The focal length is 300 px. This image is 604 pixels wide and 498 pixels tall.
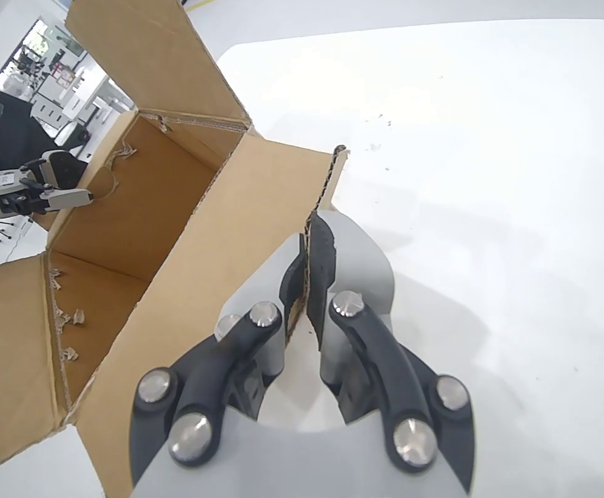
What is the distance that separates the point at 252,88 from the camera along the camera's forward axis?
0.566 metres

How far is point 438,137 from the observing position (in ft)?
0.960

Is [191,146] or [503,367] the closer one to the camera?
[503,367]

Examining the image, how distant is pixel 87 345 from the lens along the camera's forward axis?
27.1cm

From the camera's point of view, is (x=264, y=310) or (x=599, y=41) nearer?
(x=264, y=310)

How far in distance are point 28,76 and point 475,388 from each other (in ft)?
21.926

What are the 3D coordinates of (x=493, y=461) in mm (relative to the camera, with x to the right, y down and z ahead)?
(122, 137, 183)

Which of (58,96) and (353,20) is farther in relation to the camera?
(58,96)

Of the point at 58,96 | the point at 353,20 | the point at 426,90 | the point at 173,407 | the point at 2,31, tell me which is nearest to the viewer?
the point at 173,407

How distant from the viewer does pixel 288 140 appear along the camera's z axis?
0.435 m

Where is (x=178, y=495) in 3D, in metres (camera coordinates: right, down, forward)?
(-0.021, 0.042, 0.050)

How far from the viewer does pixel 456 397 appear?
67 millimetres

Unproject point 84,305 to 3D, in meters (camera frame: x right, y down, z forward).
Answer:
(-0.236, 0.061, 0.320)

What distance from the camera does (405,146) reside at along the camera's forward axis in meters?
0.312

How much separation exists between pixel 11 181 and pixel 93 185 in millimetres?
93

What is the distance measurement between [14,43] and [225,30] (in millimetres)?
4642

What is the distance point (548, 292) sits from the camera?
0.647ft

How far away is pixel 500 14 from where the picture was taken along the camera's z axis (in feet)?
3.293

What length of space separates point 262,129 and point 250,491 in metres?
0.500

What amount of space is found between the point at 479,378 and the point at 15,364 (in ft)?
1.134

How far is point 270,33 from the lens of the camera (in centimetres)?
204.3

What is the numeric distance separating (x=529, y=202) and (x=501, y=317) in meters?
0.094

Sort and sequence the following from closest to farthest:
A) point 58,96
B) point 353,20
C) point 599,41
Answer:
point 599,41 → point 353,20 → point 58,96
